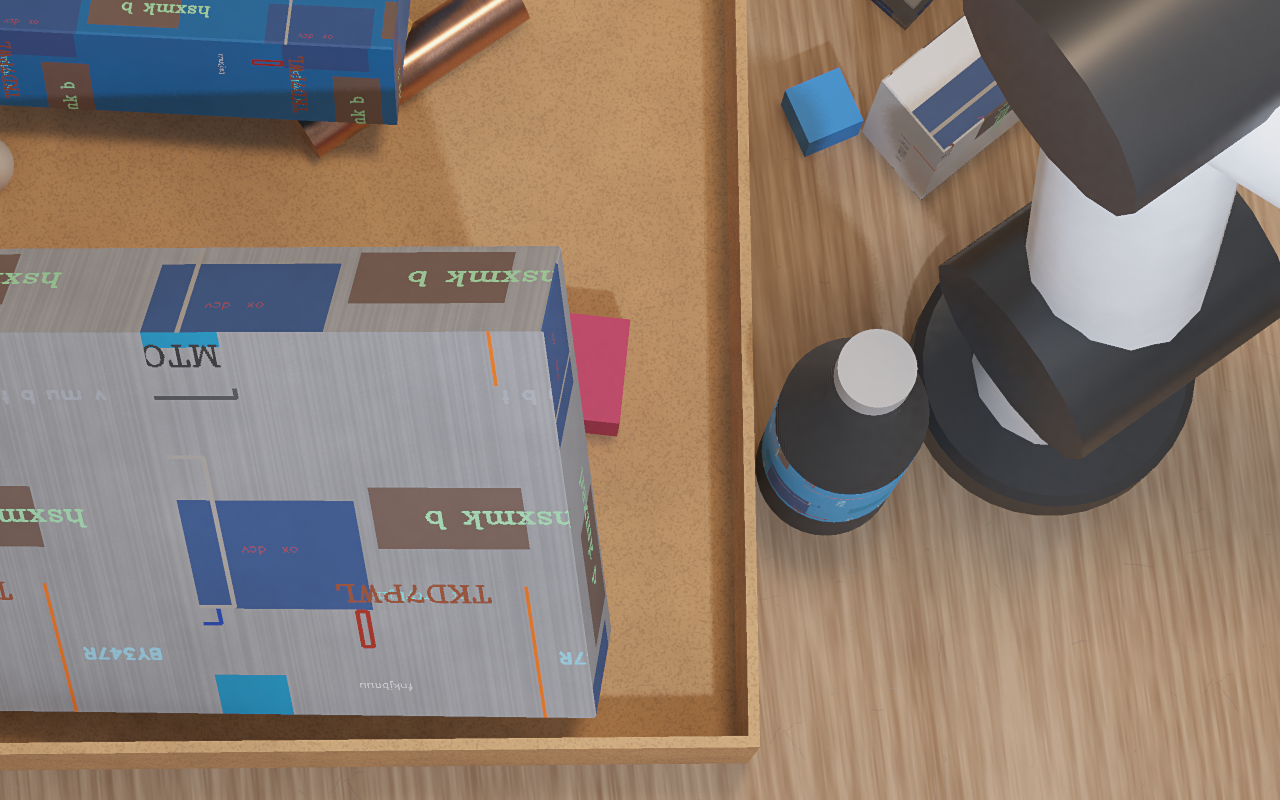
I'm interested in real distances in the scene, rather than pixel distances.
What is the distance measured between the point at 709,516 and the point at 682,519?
1.2cm

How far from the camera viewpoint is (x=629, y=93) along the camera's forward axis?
69.32 inches

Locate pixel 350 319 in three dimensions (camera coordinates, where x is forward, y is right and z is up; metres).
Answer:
(1.515, -0.109, 0.030)

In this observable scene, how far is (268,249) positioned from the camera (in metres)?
1.554

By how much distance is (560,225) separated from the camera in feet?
5.738

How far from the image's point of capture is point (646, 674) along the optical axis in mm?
1716

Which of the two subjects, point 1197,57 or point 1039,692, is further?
point 1039,692

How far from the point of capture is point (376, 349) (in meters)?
1.513

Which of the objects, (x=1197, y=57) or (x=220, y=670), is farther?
(x=220, y=670)

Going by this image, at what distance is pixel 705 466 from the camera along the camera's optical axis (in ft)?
5.685

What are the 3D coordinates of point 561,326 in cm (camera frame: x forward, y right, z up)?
(154.0, -3.0, 2.8)

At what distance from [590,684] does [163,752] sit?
0.176 metres

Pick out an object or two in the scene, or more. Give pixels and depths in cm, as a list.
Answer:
- block (821, 112): 173.9 cm

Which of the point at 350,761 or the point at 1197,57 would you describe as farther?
the point at 350,761

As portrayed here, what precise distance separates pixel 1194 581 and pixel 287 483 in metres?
0.416

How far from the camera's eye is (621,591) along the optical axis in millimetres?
1722

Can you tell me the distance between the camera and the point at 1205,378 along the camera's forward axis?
1.752 meters

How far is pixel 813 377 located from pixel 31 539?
316 millimetres
